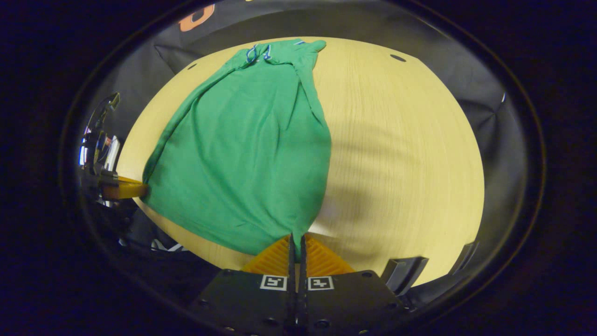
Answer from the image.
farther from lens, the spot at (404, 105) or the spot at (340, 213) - the spot at (404, 105)
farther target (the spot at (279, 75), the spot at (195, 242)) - the spot at (279, 75)
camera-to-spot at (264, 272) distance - 7.5 cm
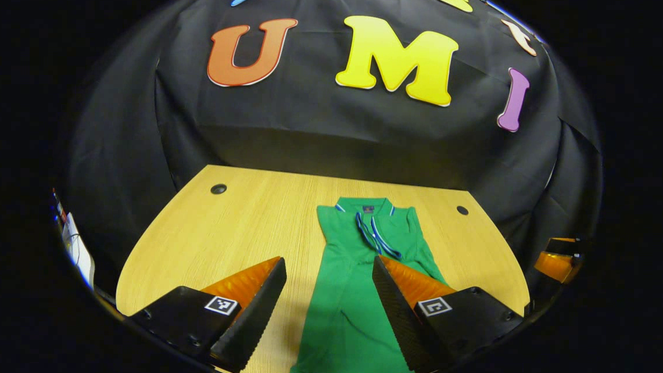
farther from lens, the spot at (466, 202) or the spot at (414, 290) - the spot at (466, 202)
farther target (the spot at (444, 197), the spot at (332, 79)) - the spot at (444, 197)
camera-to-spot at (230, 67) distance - 38.0 cm
